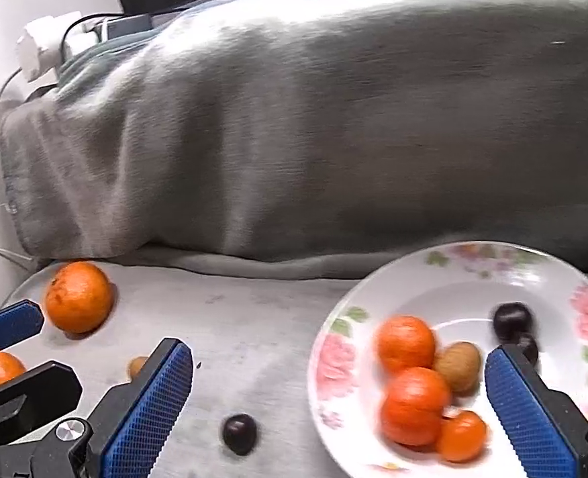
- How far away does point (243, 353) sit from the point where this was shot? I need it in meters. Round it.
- 0.29 meters
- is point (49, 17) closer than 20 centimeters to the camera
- no
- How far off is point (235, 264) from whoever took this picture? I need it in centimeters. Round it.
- 37 centimeters
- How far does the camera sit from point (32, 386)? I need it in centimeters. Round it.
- 11 centimeters
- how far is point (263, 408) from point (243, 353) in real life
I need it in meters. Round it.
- 0.05 meters
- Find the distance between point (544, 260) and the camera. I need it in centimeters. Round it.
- 23 centimeters
